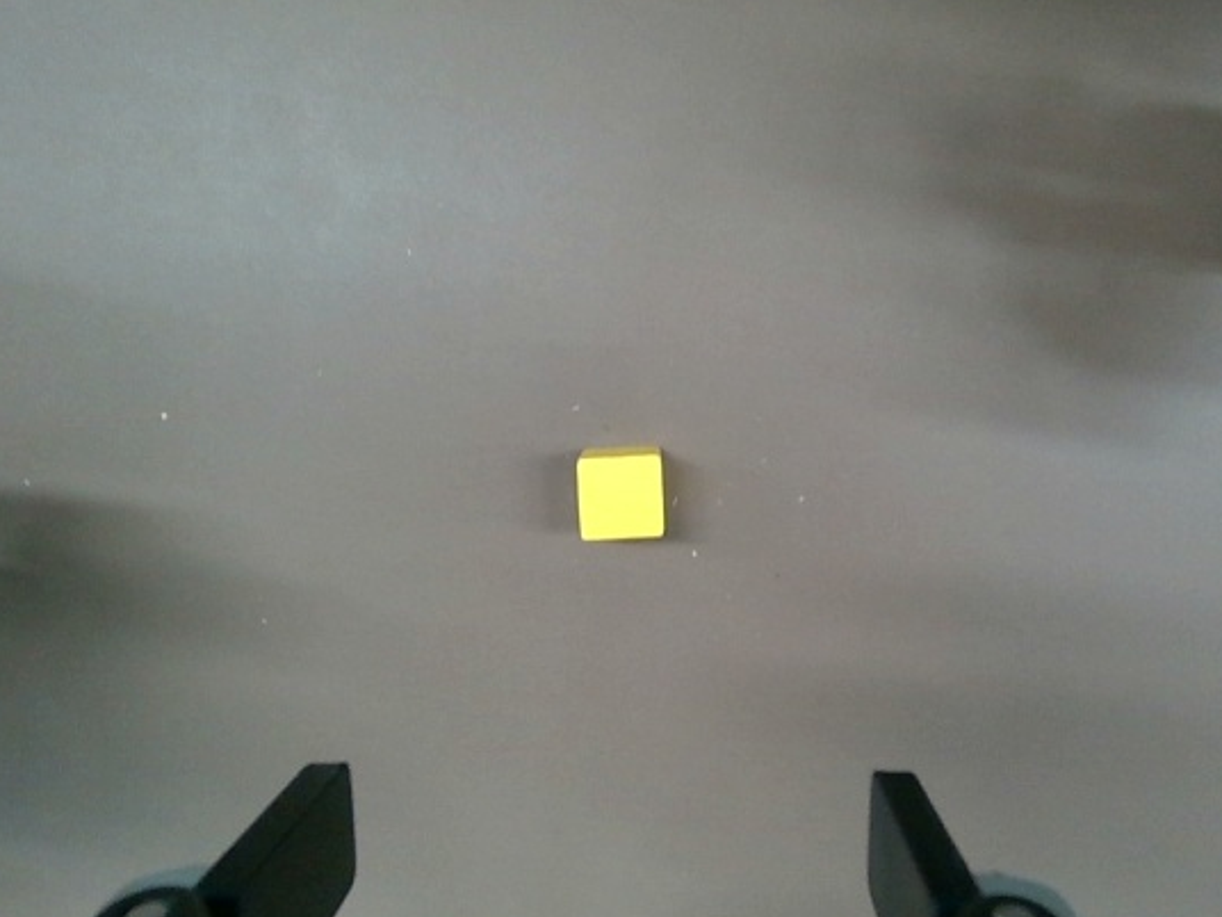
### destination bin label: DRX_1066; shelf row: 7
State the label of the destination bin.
DRX_1066

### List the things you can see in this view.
A small yellow block sits on a plain grey surface, with two dark gripper fingers at the bottom edge.

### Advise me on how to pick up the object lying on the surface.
Center the fingers over the block and close them gently on two opposite flat sides.

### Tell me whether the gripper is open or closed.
The gripper is open, with its two fingers spread wide apart.

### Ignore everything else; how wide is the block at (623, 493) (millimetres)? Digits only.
52

